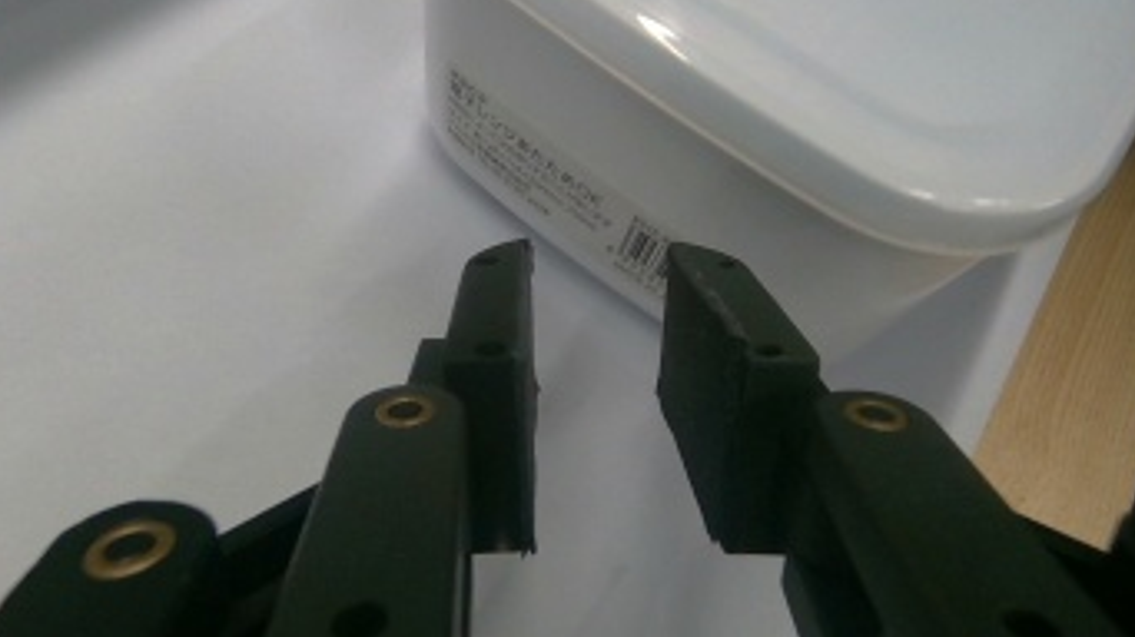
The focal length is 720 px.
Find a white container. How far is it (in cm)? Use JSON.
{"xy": [828, 97], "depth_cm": 8.4}
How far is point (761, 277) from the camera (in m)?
0.104
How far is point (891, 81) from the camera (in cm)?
8.7
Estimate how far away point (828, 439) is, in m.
0.070
